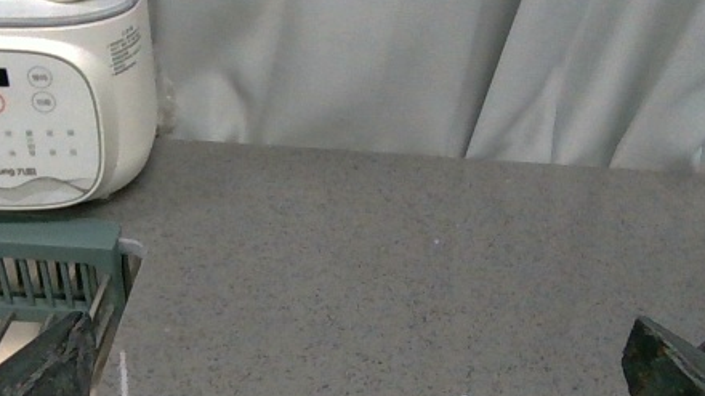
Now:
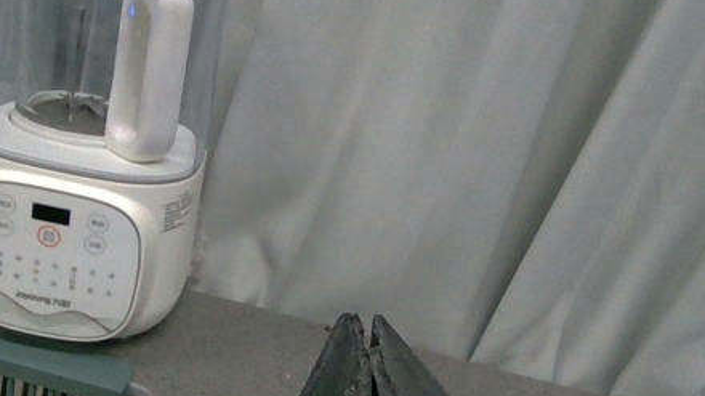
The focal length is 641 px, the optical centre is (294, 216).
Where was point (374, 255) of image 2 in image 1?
[348, 64]
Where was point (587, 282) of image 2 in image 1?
[577, 52]
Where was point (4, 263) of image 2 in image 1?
out of view
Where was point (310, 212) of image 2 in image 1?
[273, 31]
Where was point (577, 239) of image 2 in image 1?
[563, 5]
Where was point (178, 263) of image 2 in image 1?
[141, 108]
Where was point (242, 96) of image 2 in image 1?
out of view
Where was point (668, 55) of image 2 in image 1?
out of view
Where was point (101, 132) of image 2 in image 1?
out of view
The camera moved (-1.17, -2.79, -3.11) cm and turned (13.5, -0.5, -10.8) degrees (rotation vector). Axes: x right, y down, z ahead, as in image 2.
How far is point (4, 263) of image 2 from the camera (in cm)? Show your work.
Same point in image 1: out of view, so can't triangulate
Depth by eye: about 51.4 cm
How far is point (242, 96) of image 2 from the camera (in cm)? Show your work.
Same point in image 1: out of view, so can't triangulate
Depth by eye: about 65.3 cm
